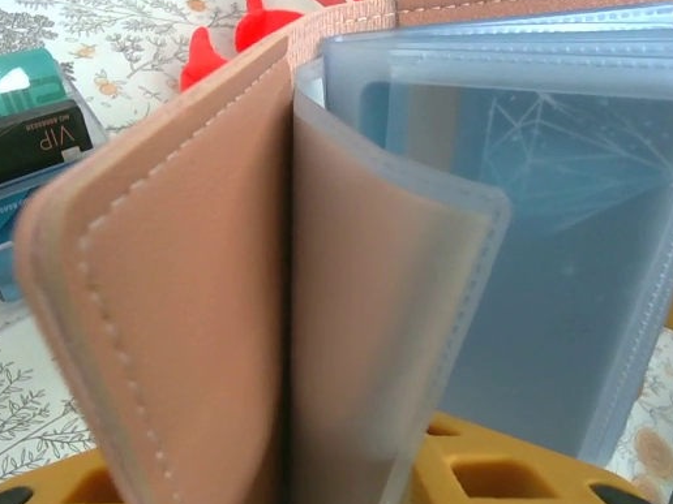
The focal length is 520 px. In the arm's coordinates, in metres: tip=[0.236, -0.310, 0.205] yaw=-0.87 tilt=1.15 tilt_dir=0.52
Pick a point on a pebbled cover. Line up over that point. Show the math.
Pebbled cover: pixel (151, 253)
Spot straight below the gripper: (308, 432)
Offset right in the image ≈ -0.033 m
Offset up in the image ≈ -0.002 m
Image right, in the arm's axes = (cos(yaw), sin(yaw)) = (cos(-0.87), sin(-0.87)) = (0.645, -0.764)
Image up, in the arm's axes = (-sin(yaw), cos(yaw)) = (0.764, 0.645)
Move = offset right × image right + offset up × image up = -0.033 × (0.645, -0.764) + (-0.002) × (0.764, 0.645) = (-0.023, 0.024) m
New position = tip + move = (0.236, -0.310) + (-0.023, 0.024) = (0.213, -0.286) m
Length of the move = √((-0.023)² + 0.024²) = 0.033 m
Lined up before moving (within 0.02 m)? 0.033 ≥ 0.02, so no
